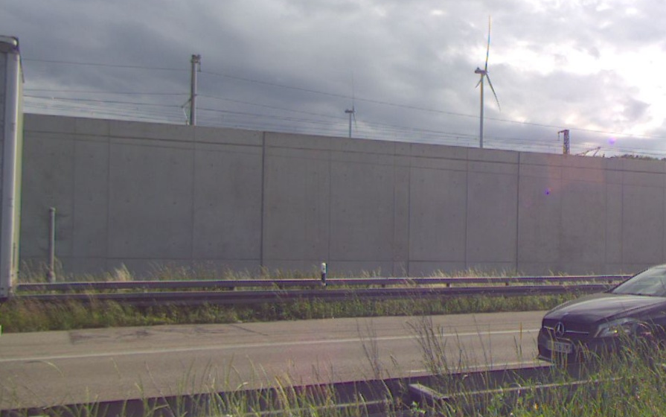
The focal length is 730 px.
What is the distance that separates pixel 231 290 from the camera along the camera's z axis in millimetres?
18626

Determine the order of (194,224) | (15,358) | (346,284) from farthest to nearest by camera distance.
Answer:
(194,224), (346,284), (15,358)

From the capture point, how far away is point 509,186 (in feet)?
92.5

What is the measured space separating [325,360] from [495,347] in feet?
9.36

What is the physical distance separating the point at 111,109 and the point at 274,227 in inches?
601

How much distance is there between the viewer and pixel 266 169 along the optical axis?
2505 cm

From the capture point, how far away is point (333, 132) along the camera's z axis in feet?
85.1

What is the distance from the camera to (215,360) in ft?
34.1

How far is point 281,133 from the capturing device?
25.3m

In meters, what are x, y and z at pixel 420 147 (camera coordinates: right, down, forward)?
(3.20, -2.17, 26.98)

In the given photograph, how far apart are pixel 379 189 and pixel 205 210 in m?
5.94

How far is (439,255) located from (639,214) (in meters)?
10.1

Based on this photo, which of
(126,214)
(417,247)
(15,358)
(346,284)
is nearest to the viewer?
(126,214)

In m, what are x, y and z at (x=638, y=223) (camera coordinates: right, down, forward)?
(13.38, 0.60, 30.48)

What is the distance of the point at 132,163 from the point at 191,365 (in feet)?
8.51

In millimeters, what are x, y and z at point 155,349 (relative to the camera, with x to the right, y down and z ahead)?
(-2594, 2046, 11634)

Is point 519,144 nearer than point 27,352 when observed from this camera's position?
No

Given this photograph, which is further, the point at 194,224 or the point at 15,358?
the point at 194,224

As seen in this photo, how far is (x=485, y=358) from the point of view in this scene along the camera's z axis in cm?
978

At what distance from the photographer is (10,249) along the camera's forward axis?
9.46 metres

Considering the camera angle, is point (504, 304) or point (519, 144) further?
point (519, 144)

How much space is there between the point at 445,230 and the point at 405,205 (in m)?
1.88

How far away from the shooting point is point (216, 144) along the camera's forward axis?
24.6 m
